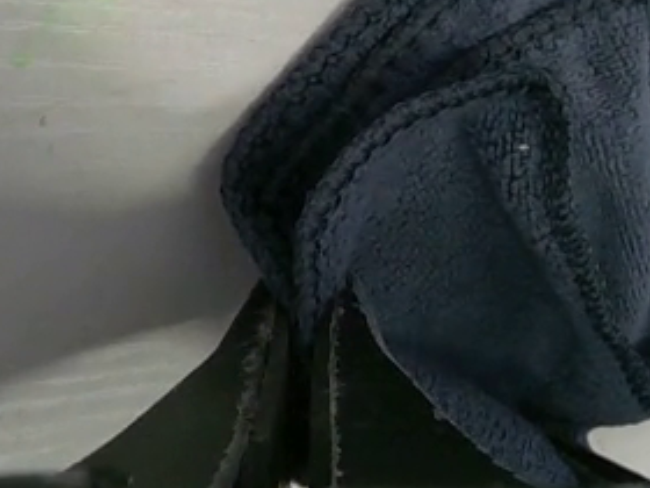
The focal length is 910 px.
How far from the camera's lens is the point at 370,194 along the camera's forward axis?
0.14 meters

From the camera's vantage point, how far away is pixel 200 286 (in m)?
0.15

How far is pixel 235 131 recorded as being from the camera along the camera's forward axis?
0.13 m

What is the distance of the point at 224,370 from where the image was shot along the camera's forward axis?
10.4cm

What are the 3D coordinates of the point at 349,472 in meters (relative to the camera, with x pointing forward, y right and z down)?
(0.076, 0.002, 0.018)

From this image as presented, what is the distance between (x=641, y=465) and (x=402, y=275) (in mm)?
200

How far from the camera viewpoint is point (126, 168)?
0.417 feet

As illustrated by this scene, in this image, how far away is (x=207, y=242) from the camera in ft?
0.47

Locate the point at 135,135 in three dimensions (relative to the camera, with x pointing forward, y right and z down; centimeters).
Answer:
(12.4, -2.6, -1.5)

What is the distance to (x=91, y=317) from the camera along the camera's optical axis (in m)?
0.14

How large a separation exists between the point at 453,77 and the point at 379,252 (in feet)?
0.10

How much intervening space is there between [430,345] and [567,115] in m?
0.05

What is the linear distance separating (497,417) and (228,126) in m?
0.09

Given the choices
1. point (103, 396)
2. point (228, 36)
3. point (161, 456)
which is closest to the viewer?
point (161, 456)

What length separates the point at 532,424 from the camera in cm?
19.7

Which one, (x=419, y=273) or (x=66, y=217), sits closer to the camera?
(x=66, y=217)

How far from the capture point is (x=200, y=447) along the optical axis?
8.3 centimetres

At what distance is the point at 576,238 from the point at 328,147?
0.05 metres

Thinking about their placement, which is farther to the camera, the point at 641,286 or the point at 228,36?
the point at 641,286

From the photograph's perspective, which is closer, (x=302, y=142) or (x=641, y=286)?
(x=302, y=142)

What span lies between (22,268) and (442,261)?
0.07 metres

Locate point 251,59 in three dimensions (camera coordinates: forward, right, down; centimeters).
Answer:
(12.7, -1.0, -2.6)

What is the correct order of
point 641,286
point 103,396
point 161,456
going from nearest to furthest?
point 161,456, point 103,396, point 641,286
